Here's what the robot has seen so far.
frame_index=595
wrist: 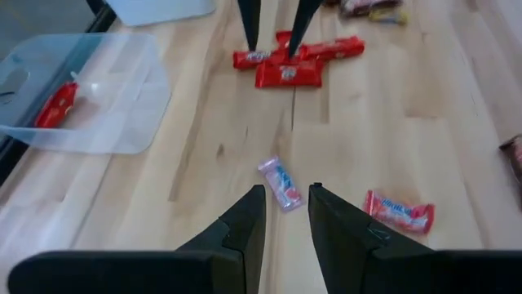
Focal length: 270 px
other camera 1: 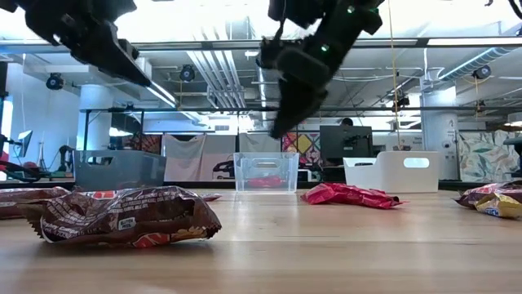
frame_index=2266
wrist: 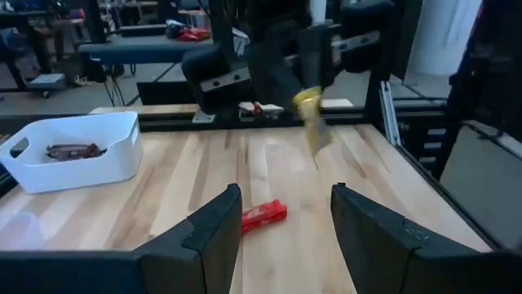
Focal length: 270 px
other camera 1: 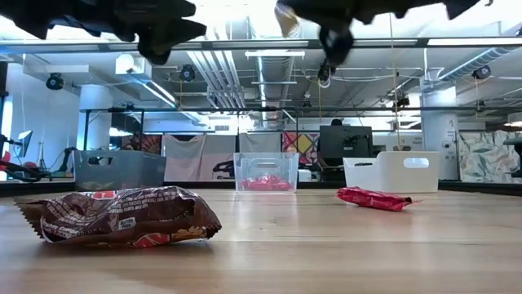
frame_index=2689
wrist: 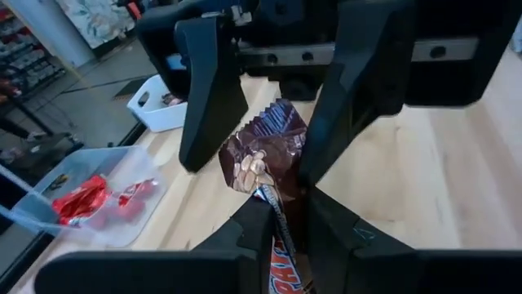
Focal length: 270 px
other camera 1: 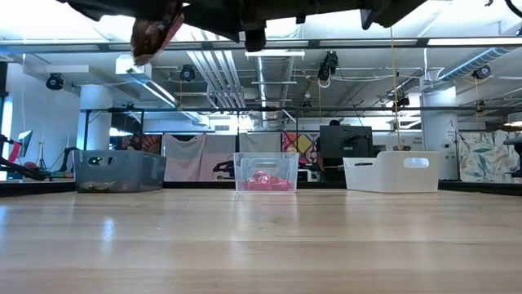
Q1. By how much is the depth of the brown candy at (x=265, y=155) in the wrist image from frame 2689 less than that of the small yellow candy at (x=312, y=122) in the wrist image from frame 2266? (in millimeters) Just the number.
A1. 96

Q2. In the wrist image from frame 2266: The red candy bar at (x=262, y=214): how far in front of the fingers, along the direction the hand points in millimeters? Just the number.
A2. 225

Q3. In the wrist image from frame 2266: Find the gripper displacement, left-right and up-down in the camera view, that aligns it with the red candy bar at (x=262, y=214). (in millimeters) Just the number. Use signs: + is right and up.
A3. (-11, -159)

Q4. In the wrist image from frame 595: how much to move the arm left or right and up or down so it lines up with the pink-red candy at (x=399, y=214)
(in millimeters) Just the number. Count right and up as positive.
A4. (115, -83)

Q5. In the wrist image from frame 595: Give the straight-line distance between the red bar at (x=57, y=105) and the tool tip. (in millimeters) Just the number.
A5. 400

